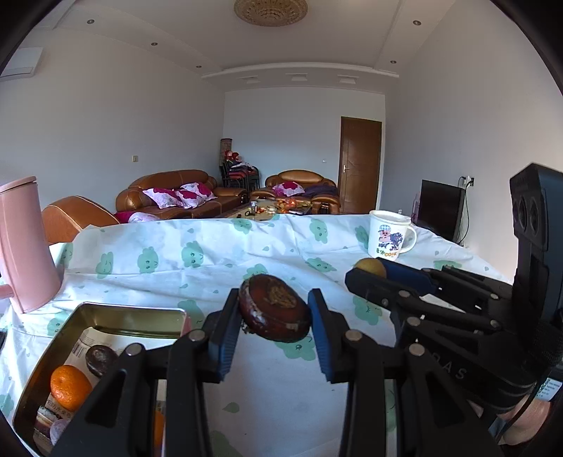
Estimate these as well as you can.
How far away from the viewer does pixel x=146, y=189 sit (metres)?
2.28

What's the distance to pixel x=303, y=188 from the camera position (metres)?
3.69

distance camera pixel x=282, y=301
Give it in metres.
0.11

Work out how far pixel x=134, y=317 is from the camera's viewpoint. Give it in metres.
0.19

What's the z-distance of pixel x=154, y=204 from the camera (metres)?
2.21

Pixel x=225, y=422 is how far from the camera (metres)?
0.12

what is distance of pixel x=111, y=197 to the camera
Give it in metres.
2.04

